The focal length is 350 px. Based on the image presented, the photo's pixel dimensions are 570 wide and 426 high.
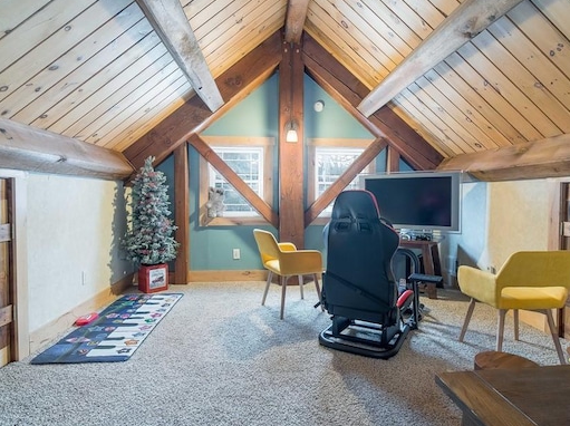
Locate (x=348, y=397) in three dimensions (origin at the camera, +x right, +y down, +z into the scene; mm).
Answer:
(360, 1041, 1935)

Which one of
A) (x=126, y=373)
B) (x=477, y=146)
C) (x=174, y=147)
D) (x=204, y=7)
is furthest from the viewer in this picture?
(x=174, y=147)

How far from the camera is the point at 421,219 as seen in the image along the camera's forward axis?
12.9 ft

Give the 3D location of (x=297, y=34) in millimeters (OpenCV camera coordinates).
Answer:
(155, -2149, 4314)

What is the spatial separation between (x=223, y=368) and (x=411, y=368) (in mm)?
1244

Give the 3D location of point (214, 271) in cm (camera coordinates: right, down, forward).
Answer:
(-95, 80, 479)

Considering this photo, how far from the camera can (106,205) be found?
3994 mm

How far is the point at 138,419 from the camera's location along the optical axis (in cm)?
178

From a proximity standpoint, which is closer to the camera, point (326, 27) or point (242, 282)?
point (326, 27)

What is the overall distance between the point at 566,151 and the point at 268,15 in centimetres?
302

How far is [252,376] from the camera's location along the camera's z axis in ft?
7.23

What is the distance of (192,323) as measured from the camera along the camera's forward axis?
3174 millimetres

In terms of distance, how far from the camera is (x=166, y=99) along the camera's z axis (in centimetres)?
369

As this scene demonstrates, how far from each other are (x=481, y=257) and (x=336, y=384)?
273cm

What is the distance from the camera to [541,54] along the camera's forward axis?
2.17 metres

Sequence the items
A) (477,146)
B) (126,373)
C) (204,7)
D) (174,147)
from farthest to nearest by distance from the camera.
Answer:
(174,147) → (477,146) → (204,7) → (126,373)

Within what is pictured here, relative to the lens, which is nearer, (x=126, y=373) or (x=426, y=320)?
(x=126, y=373)

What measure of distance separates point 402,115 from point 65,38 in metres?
3.43

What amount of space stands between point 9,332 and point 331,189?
357 cm

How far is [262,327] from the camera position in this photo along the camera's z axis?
3.08 metres

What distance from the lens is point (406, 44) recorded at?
9.88 feet

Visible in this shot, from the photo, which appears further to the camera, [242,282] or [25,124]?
[242,282]

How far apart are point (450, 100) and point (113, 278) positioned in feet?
13.1
